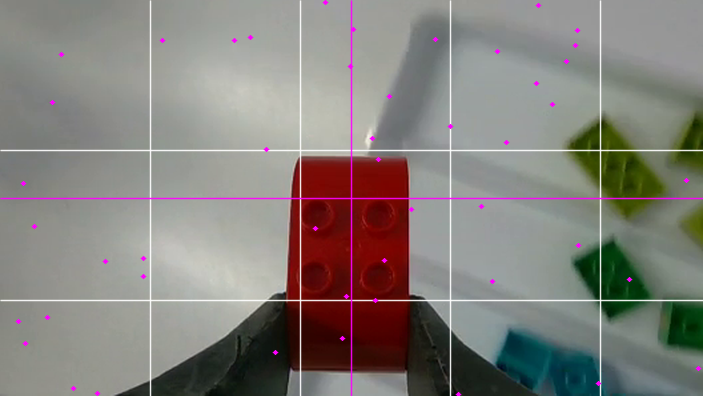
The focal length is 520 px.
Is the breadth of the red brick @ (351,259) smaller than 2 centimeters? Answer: No.
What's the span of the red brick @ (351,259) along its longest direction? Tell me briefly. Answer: Somewhere around 5.8 centimeters.
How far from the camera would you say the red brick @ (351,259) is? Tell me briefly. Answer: Roughly 13.6 centimeters.
